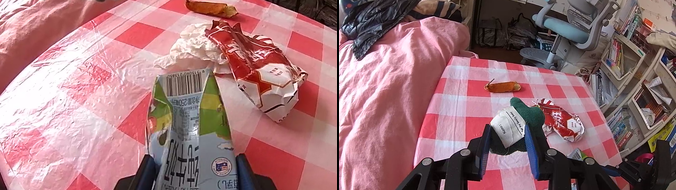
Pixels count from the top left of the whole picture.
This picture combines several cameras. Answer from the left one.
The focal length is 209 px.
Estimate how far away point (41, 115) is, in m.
0.19
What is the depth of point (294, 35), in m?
0.29
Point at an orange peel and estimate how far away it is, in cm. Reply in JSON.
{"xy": [210, 7], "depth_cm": 30.5}
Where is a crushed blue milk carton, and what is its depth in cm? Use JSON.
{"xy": [191, 163], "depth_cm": 10.3}
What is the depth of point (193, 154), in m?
0.11
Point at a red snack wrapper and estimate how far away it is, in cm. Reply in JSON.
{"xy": [259, 65], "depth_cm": 20.0}
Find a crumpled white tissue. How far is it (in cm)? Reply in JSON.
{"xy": [191, 48], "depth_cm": 22.8}
